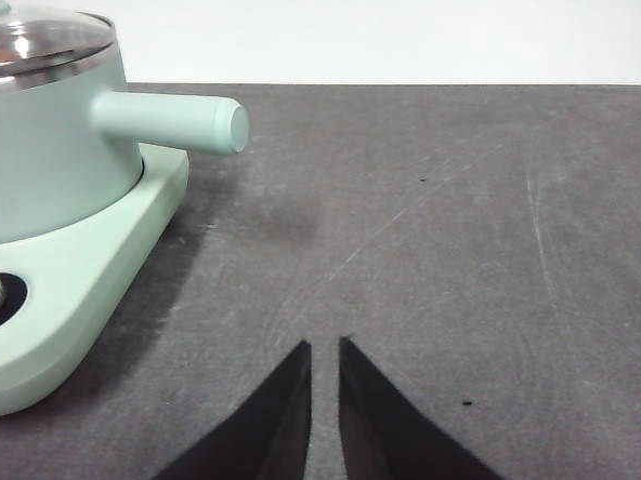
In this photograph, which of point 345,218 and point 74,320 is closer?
point 74,320

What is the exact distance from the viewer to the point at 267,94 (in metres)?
0.67

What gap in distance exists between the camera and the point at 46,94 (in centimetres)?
25.1

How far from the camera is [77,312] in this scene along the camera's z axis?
0.754 ft

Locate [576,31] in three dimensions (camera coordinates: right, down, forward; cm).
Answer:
(33.6, -27.4, 64.2)

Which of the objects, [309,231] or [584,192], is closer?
[309,231]

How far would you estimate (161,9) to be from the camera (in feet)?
2.17

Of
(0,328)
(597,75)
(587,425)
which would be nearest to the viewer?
(0,328)

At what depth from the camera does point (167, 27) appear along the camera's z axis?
0.67 meters

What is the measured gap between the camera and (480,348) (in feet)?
0.91

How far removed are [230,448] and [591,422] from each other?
226mm

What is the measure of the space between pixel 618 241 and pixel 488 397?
0.647 ft

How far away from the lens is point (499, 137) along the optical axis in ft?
1.76

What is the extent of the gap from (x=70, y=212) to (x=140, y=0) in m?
0.49

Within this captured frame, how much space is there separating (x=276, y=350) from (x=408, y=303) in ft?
0.30

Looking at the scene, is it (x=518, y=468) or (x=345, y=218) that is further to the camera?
(x=345, y=218)

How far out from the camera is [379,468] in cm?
7.6

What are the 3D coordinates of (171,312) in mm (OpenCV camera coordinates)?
(-92, 45, 304)

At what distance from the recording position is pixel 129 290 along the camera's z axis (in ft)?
1.06

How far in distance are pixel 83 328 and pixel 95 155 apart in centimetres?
10.6

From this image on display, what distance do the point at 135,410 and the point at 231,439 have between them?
0.19 meters

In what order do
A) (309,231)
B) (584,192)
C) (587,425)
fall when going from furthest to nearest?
(584,192) > (309,231) > (587,425)

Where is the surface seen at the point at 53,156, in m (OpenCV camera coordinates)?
(-0.144, -0.045, 0.265)
